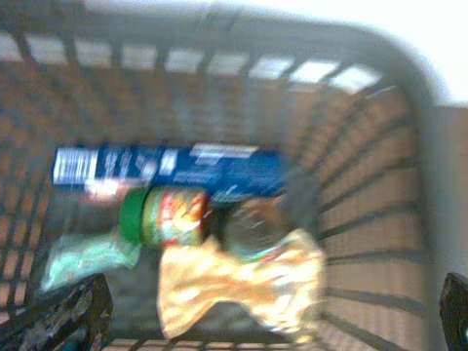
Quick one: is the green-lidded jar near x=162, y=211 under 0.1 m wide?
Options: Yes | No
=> Yes
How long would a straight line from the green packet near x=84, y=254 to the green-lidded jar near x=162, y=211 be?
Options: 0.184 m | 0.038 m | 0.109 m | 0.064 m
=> 0.109 m
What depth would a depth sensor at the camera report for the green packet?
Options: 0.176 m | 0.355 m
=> 0.355 m
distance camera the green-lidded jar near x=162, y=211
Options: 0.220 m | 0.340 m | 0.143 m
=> 0.340 m
